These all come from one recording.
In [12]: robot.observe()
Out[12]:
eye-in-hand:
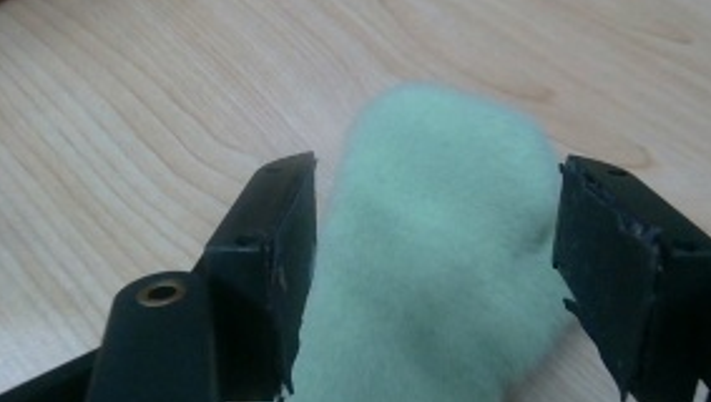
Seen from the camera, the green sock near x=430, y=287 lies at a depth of one hundred thirty-seven millimetres.
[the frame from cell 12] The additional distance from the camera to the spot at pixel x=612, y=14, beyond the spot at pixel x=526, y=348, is eighty-five millimetres.
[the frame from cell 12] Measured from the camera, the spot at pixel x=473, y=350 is one hundred twenty-seven millimetres away.
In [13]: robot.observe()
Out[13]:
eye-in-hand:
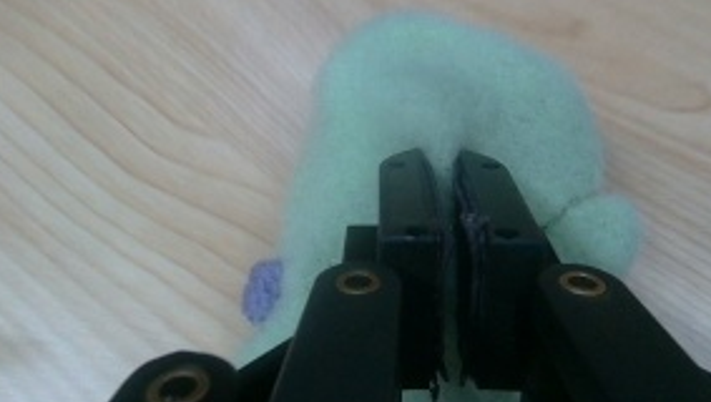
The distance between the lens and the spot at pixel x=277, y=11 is one hundred seventy-one millimetres.
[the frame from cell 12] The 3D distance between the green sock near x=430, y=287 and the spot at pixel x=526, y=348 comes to twenty-seven millimetres.
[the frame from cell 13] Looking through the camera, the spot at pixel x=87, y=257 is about one hundred forty-six millimetres away.
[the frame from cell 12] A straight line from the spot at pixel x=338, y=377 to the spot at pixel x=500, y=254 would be fifty-one millimetres long.
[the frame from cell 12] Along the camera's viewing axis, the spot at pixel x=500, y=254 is one hundred forty-one millimetres out.
